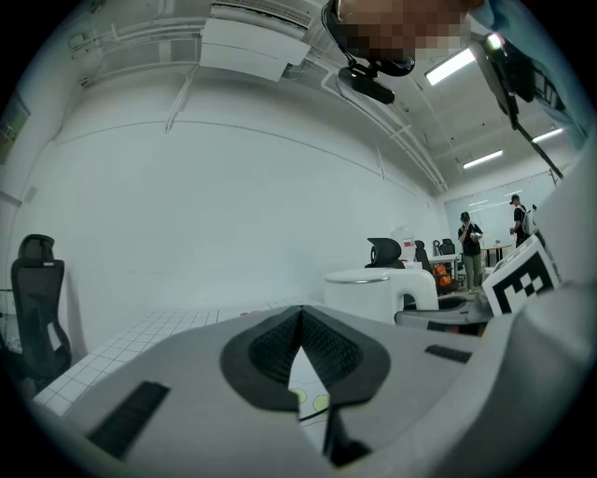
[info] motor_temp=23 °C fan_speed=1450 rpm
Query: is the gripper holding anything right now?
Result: it doesn't look like it's gripping anything, though something white with yellow-green spots shows through the gap between its jaws.
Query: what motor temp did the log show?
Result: 23 °C
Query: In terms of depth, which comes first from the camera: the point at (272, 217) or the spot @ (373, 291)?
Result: the spot @ (373, 291)
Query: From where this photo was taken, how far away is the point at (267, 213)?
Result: 90.9 centimeters
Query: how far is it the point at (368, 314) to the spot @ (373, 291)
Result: 3.6 centimeters
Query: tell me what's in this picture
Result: a fisheye view from a gripper with black jaws in a white-walled room, with a white mug-shaped object, office chairs, a black and white marker and two people standing in the background.
